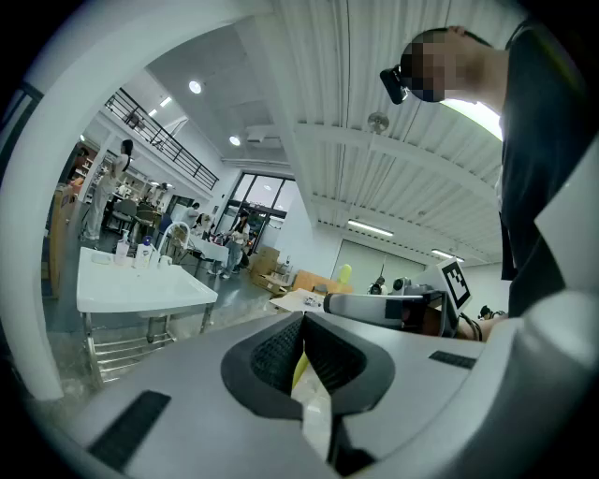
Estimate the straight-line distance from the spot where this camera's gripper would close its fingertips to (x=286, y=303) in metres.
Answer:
1.408

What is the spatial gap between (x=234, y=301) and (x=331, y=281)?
10.974ft

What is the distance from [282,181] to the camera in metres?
6.409

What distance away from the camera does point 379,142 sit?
4.396 ft

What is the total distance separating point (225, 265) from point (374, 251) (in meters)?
4.700

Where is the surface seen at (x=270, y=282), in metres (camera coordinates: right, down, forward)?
(-0.748, 0.980, 3.282)

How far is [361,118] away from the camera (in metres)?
1.262

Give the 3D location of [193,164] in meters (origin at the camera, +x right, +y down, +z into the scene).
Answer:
(-5.091, -3.661, 5.221)

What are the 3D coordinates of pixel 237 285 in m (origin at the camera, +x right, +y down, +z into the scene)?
(-1.353, 0.943, 2.772)

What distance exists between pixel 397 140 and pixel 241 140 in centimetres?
672.7

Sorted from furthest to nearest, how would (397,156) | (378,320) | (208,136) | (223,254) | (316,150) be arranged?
(208,136), (223,254), (316,150), (397,156), (378,320)

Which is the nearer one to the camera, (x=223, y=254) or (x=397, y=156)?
(x=397, y=156)

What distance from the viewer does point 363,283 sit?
14.963ft

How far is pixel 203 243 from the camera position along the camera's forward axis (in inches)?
80.84

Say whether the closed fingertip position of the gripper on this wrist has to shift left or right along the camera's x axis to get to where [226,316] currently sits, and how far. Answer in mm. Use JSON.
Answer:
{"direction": "left", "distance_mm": 1011}

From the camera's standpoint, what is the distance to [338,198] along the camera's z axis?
3.218m

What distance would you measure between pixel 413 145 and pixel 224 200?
23.766 ft

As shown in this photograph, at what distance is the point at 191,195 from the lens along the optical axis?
640.1cm

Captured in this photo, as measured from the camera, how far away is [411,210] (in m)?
2.456

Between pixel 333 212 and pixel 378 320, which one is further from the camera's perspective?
pixel 333 212

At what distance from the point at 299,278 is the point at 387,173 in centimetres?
397.2

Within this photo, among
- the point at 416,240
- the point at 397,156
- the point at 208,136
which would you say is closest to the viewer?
the point at 397,156

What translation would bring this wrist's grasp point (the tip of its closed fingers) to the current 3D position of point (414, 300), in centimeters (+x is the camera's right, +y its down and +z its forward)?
(11.3, 1.0, 1.1)

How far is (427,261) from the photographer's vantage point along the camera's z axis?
4242 millimetres

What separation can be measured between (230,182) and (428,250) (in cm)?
904.7

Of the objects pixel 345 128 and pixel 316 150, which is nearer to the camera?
pixel 345 128

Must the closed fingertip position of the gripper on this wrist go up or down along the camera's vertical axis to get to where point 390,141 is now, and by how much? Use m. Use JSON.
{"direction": "up", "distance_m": 1.254}
